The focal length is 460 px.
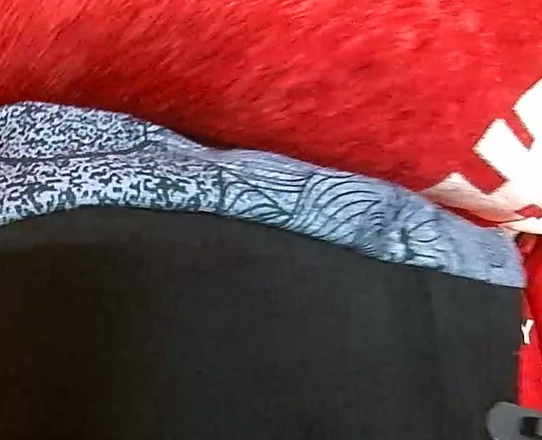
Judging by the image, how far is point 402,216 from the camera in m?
0.174

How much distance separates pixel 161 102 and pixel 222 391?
0.091m

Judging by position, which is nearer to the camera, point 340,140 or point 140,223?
point 140,223

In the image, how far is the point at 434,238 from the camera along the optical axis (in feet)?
0.599

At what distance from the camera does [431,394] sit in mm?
155

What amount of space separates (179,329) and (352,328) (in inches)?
2.34

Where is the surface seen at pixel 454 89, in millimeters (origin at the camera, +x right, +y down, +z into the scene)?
(81, -59, 185)

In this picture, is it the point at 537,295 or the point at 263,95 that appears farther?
the point at 537,295

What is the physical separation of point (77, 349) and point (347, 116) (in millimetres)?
132

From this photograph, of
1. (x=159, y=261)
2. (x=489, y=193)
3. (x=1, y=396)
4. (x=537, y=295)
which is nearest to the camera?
(x=1, y=396)

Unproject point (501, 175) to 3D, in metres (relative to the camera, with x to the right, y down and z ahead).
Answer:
(0.143, -0.034, 0.260)

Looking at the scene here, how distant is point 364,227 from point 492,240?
98 mm

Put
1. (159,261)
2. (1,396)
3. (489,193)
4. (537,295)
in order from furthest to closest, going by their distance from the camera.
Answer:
(537,295)
(489,193)
(159,261)
(1,396)

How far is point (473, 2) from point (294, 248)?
12.2cm

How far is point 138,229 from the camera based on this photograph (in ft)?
0.368

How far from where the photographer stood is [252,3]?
0.123 metres

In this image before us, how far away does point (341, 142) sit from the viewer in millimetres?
189

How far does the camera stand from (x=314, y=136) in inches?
7.15

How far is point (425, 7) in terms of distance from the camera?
146 mm

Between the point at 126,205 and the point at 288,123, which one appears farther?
the point at 288,123

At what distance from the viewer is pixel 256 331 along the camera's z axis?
119 millimetres

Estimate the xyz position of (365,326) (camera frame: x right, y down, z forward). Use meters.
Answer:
(0.031, 0.032, 0.145)
